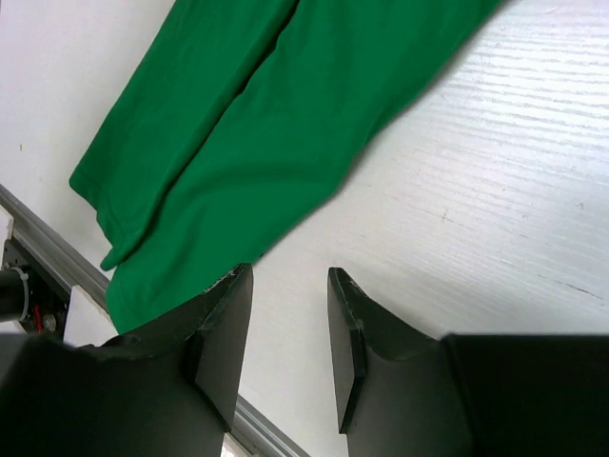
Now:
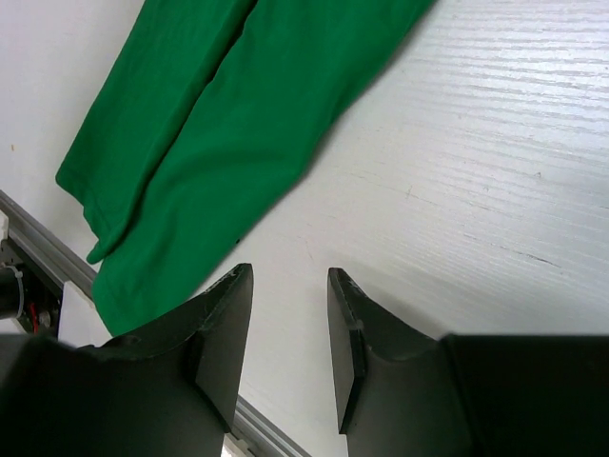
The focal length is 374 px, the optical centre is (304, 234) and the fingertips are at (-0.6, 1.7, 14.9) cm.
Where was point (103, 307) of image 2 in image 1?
[117, 315]
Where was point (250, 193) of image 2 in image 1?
[277, 208]
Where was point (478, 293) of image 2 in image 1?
[514, 320]
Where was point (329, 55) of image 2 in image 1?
[367, 76]
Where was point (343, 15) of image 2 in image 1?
[384, 38]
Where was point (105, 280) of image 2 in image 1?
[119, 288]
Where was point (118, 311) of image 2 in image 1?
[133, 320]
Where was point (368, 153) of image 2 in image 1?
[403, 175]
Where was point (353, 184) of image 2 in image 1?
[386, 204]
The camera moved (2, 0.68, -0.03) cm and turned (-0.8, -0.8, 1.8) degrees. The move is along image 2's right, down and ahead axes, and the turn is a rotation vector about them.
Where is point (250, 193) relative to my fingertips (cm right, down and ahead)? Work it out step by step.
In image 1: (277, 208)
Lens distortion: small
With the camera's turn undone = (277, 208) rotated by (0.8, 0.8, -1.8) degrees = (281, 204)
Shift in x = 281 - 250 = 31 px
Pixels from centre = 281 - 304 = -23 px
Depth = (focal length * move right - pixels from centre * move ahead) / shift = (374 * 2 - (-23) * (-0.03)) / 31 = (748 - 0.69) / 31 = 747.31 / 31 = 24.1 cm
Right of the camera = (x - centre x) * depth / focal length = (250 - 304) * 24.1 / 374 = -3.5 cm
Down from the camera = (y - centre y) * depth / focal length = (193 - 234) * 24.1 / 374 = -2.6 cm
Offset = (right, down, depth) - fingertips = (-3.5, -2.6, 24.1) - (-0.6, 1.7, 14.9) = (-2.9, -4.3, 9.2) cm
Would the fingertips close on that exact spot? no
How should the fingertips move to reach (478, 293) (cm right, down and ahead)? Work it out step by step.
In image 1: (514, 320)
Lens distortion: small
With the camera's turn undone = (514, 320) rotated by (0.8, 0.8, -1.8) degrees = (523, 308)
Shift in x = 523 - 478 = 45 px
Pixels from centre = 523 - 304 = 219 px
Depth = (focal length * move right - pixels from centre * move ahead) / shift = (374 * 2 - 219 * (-0.03)) / 45 = (748 - (-6.57)) / 45 = 754.57 / 45 = 16.8 cm
Right of the camera = (x - centre x) * depth / focal length = (478 - 304) * 16.8 / 374 = 7.8 cm
Down from the camera = (y - centre y) * depth / focal length = (293 - 234) * 16.8 / 374 = 2.7 cm
Offset = (right, down, depth) - fingertips = (7.8, 2.7, 16.8) - (-0.6, 1.7, 14.9) = (8.4, 1.0, 1.9) cm
Would the fingertips close on that exact spot? no
